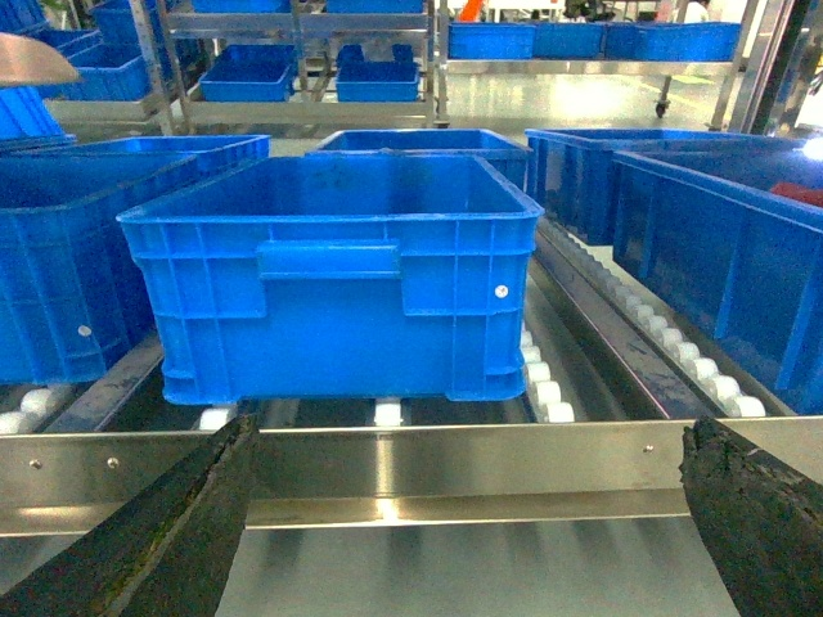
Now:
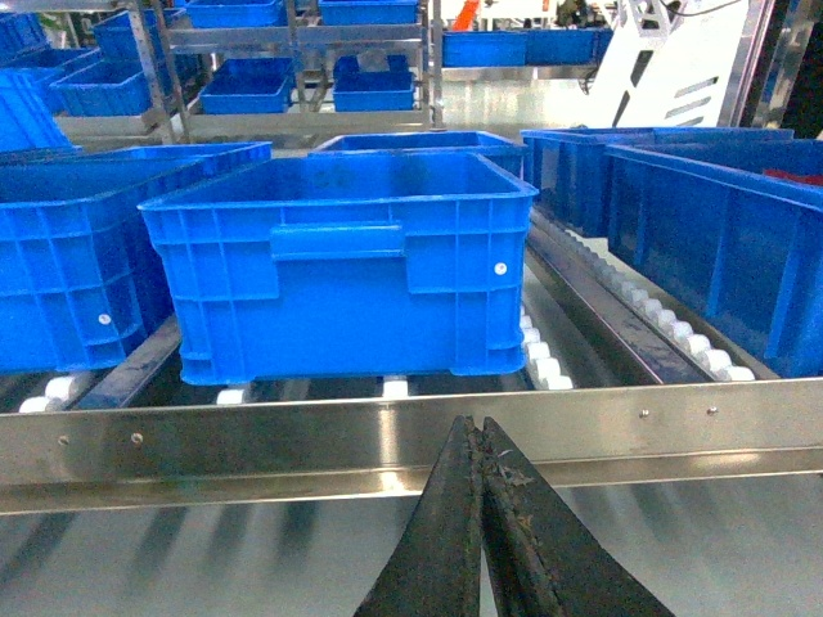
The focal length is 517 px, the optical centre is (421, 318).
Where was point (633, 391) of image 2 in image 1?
[637, 426]
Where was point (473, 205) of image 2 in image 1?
[475, 225]
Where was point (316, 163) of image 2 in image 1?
[314, 164]
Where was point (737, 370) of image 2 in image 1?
[746, 401]
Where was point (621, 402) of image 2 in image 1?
[624, 437]
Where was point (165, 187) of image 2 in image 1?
[154, 188]
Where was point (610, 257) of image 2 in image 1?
[614, 267]
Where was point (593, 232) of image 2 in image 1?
[597, 239]
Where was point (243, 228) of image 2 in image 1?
[229, 243]
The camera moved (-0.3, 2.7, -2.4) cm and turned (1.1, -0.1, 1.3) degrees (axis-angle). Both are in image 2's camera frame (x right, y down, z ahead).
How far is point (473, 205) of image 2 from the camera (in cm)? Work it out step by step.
Match in image 1: (475, 225)
Lens distortion: small
With the camera's turn undone = (475, 225) rotated by (-1.1, 0.1, -1.3) degrees = (474, 234)
Parallax in y = 234 - 205 = 29 px
Pixels from centre = 234 - 318 = -84 px
Depth = (focal length * move down - pixels from centre * move ahead) / parallax = (517 * 2.7 - (-84) * (-2.4)) / 29 = (1395.9 - 201.6) / 29 = 1194.3 / 29 = 41.2 cm
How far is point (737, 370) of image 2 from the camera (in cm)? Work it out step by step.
Match in image 1: (746, 401)
Lens distortion: small
With the camera's turn undone = (746, 401) rotated by (-1.1, 0.1, -1.3) degrees = (750, 404)
Parallax in y = 404 - 370 = 34 px
Pixels from centre = 404 - 318 = 86 px
Depth = (focal length * move down - pixels from centre * move ahead) / parallax = (517 * 2.7 - 86 * (-2.4)) / 34 = (1395.9 - (-206.4)) / 34 = 1602.3 / 34 = 47.1 cm
